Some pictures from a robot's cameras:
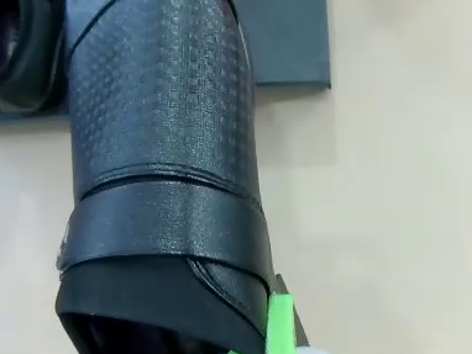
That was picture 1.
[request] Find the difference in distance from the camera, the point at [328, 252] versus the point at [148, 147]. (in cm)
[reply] 29.1 centimetres
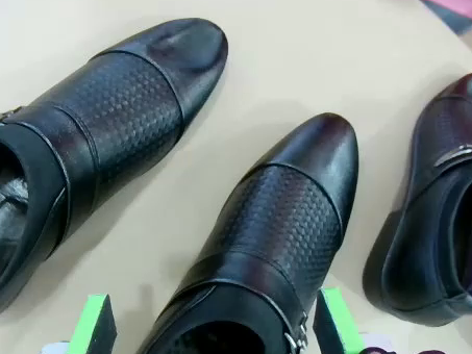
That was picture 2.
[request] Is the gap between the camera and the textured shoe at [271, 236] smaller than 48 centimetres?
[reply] yes
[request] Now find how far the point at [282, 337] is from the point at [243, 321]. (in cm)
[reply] 2.6 centimetres
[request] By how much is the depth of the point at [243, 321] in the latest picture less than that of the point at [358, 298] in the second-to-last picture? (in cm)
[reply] 24.7 centimetres
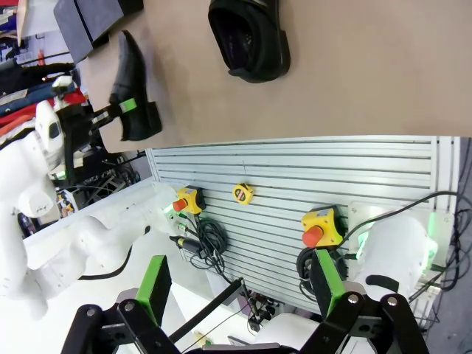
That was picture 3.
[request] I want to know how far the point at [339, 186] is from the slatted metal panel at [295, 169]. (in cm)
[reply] 11.5 centimetres
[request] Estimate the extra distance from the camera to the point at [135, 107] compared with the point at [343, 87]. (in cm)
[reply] 21.0 centimetres
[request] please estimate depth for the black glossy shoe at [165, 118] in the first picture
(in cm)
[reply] 12.8 centimetres
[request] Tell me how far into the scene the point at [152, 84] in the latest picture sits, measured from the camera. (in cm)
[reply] 63.5 centimetres
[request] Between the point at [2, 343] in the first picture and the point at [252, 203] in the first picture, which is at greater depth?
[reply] the point at [2, 343] in the first picture
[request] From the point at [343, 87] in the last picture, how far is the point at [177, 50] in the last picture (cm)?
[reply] 37.0 centimetres
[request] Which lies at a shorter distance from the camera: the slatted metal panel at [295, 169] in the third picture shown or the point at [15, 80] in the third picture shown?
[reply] the slatted metal panel at [295, 169] in the third picture shown
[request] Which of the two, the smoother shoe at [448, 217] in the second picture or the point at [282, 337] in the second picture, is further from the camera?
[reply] the smoother shoe at [448, 217] in the second picture
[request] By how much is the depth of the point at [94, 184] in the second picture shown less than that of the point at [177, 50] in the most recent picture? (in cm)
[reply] 34.2 centimetres
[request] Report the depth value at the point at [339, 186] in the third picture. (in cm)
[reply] 56.8 centimetres
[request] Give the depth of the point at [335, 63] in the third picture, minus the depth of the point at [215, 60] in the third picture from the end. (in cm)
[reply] 20.1 centimetres
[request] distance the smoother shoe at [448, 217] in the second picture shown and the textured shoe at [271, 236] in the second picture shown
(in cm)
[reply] 12.0 centimetres
